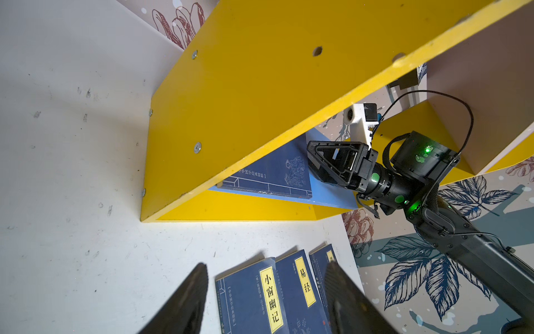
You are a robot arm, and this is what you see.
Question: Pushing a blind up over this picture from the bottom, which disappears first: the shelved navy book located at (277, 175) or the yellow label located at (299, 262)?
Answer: the yellow label

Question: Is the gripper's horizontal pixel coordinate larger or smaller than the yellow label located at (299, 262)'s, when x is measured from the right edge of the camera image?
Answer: larger

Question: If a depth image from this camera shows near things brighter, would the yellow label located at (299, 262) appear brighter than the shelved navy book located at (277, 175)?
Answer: no

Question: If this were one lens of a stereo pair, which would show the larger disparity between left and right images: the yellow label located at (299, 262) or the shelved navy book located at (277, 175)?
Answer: the shelved navy book

